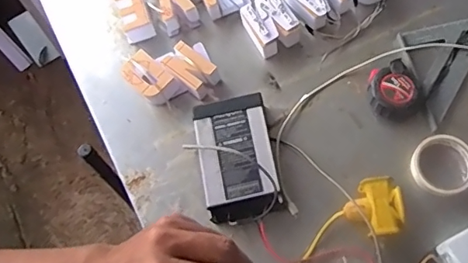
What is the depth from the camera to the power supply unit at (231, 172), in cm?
75.5
